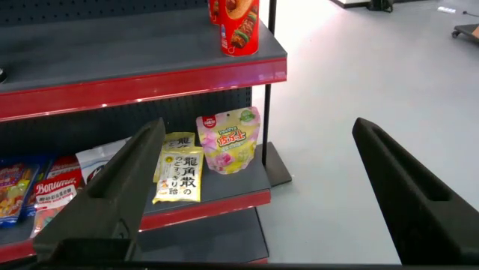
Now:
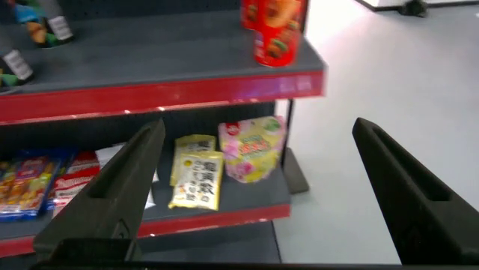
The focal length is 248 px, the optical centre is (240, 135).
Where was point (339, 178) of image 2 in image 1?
[319, 167]
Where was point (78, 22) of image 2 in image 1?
[48, 24]
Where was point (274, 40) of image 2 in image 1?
[236, 31]
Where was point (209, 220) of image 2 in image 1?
[192, 211]
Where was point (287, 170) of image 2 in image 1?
[269, 164]
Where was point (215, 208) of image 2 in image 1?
[198, 199]
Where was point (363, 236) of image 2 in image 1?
[344, 220]
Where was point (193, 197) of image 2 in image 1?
[176, 191]
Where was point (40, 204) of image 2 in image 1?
[20, 210]
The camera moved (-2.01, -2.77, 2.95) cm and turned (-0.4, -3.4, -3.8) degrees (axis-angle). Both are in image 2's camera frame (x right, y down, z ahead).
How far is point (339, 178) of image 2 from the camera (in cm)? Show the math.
Match in image 1: (319, 167)
Lens distortion: small
Corrected for the turn = (319, 167) rotated by (0.4, 3.4, 3.8) degrees = (333, 172)
Parallax in x = 333 − 339 = -6 px, too small to triangulate
Depth by eye ≈ 137.9 cm
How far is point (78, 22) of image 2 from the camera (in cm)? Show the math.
Match in image 1: (48, 24)
Lens distortion: small
Corrected for the turn = (48, 24) rotated by (0.4, 3.4, 3.8) degrees = (77, 15)
Parallax in y = 15 − 22 = -7 px, too small to triangulate
Depth by eye ≈ 55.4 cm
